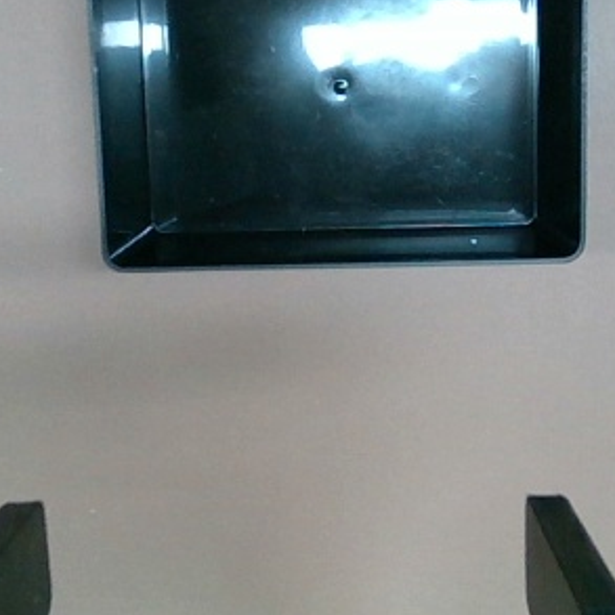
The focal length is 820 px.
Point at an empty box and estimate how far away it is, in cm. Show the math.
Pixel: (565, 68)
Opposite edges: (94, 84), (581, 72)
Apparent span = sqrt((581 - 94)^2 + (84 - 72)^2) = 487 px
Real span: about 33.4 cm
Distance = focal length * real span / apparent span = 820 * 33.4 / 487 = 56.2 cm
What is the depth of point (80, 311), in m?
0.653
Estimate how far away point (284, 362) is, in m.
0.654
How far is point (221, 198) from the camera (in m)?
0.635
